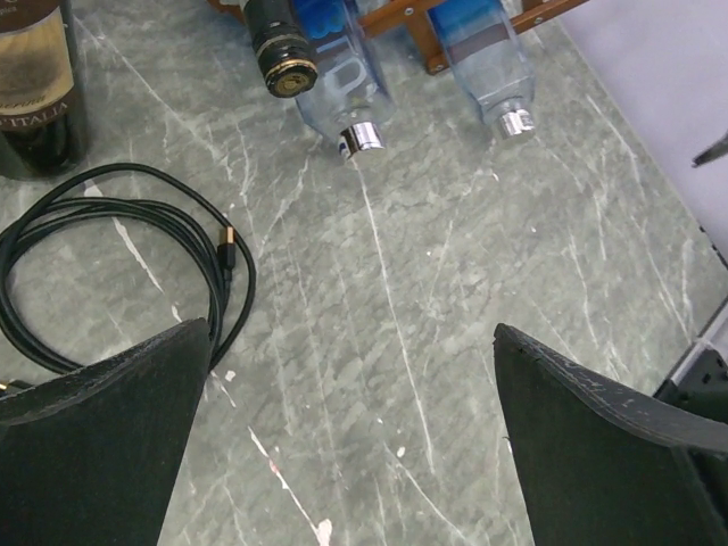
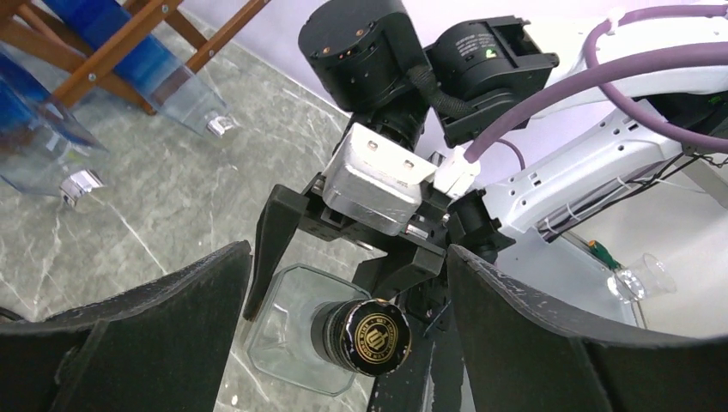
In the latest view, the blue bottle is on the left.
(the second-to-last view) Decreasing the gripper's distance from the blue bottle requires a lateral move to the right.
